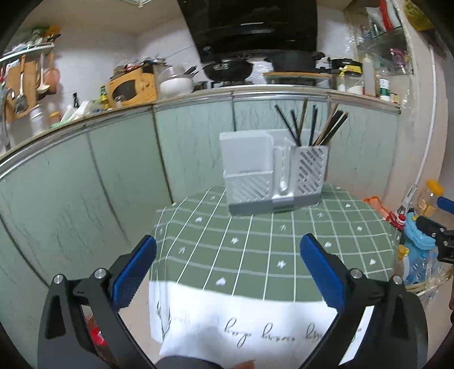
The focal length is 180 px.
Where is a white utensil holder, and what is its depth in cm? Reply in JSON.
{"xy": [292, 185], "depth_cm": 38.1}
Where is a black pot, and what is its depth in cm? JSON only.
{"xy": [234, 69], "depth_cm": 82.6}
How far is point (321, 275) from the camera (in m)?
0.076
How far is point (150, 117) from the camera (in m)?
0.836
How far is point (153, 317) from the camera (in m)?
0.227
